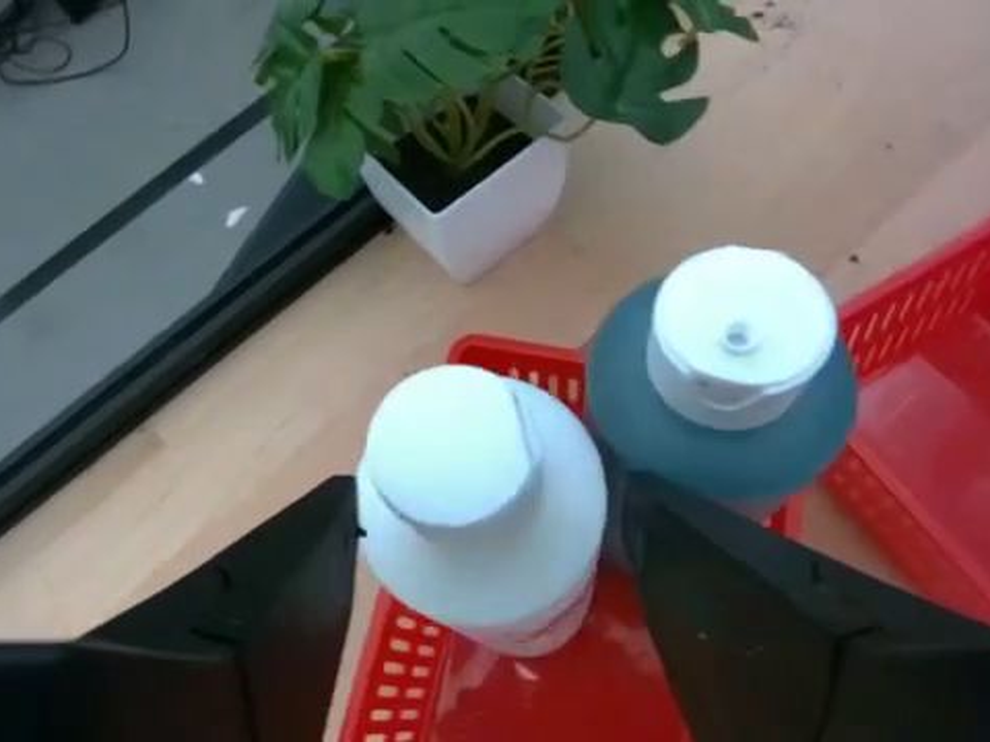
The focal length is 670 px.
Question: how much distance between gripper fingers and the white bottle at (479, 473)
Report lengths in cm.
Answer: 0.8cm

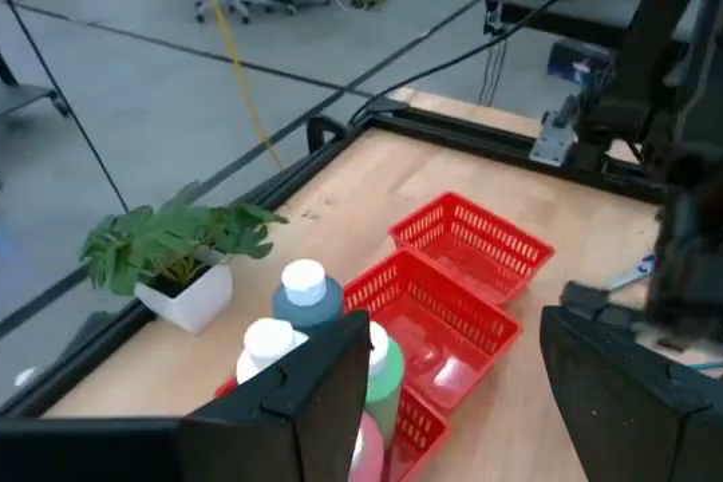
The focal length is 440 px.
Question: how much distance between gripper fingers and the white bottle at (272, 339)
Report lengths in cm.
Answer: 16.4cm

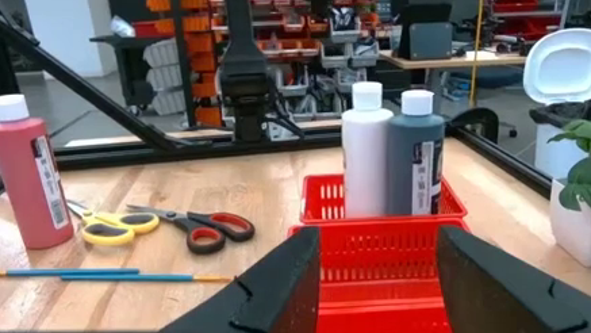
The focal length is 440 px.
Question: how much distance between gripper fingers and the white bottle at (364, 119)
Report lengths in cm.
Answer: 28.3cm

